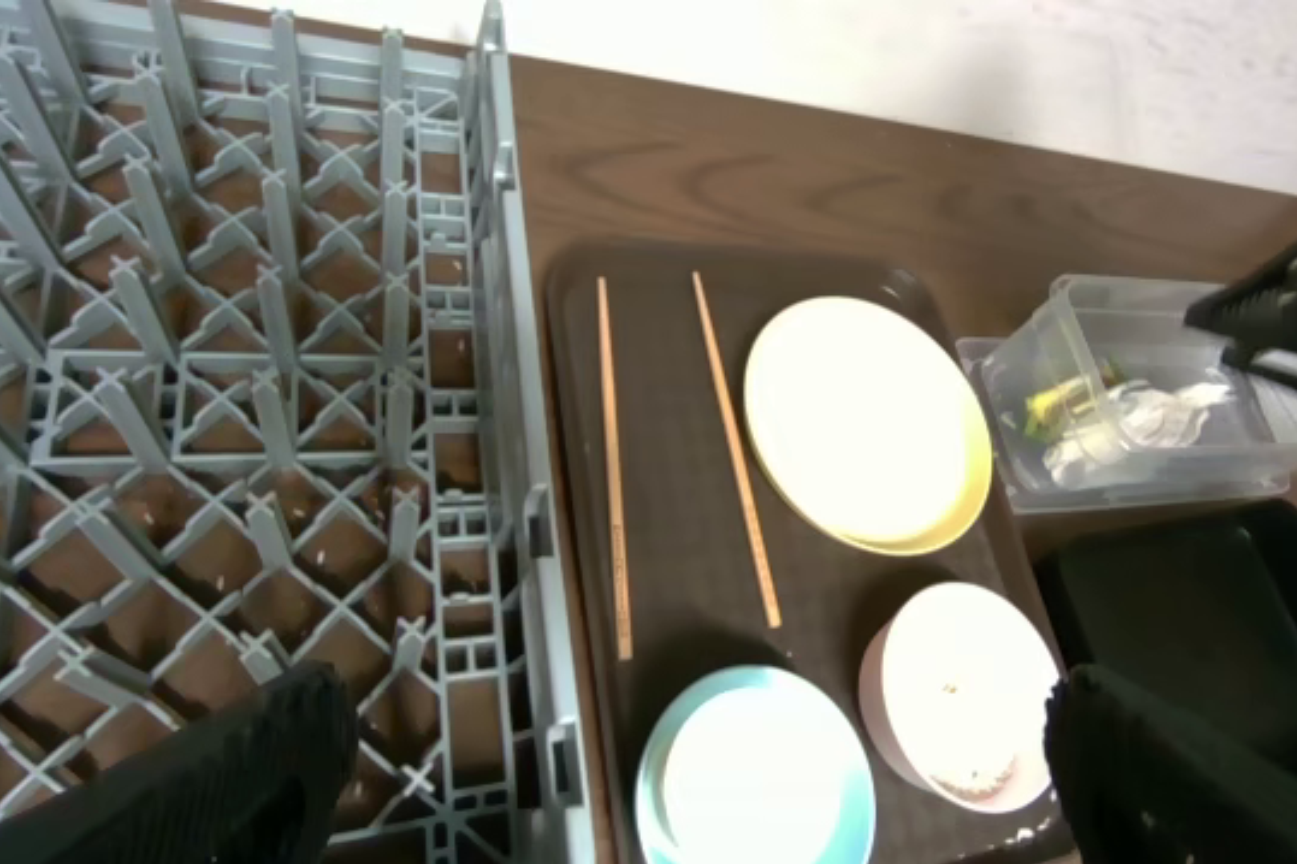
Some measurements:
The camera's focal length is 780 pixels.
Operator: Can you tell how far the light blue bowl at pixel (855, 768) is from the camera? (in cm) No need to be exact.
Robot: 38 cm from the camera.
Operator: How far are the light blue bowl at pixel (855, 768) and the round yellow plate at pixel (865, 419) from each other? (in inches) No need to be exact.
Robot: Roughly 9 in in a straight line.
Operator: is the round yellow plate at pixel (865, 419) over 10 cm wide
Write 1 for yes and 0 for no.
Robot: 1
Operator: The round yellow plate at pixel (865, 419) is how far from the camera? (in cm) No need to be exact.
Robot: Maybe 53 cm.
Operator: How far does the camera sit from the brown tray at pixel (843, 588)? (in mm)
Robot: The camera is 474 mm from the brown tray at pixel (843, 588).
